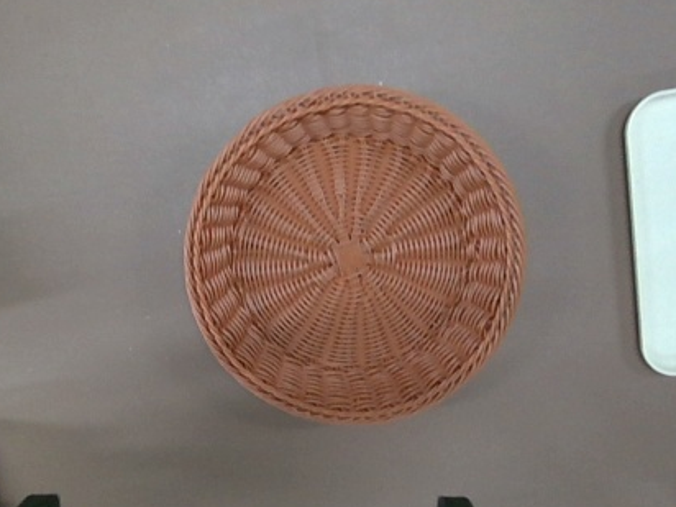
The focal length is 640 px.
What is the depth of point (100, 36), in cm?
57.2
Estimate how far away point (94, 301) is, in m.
0.619
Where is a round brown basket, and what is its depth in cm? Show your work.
Pixel: (353, 248)
Opposite edges: (186, 254), (522, 254)
Size in pixels = 522 - 186 = 336 px
Physical size ≈ 28.8 cm
Distance = focal length * physical size / size in pixels = 640 * 28.8 / 336 = 54.9 cm
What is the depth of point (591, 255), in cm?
60.1
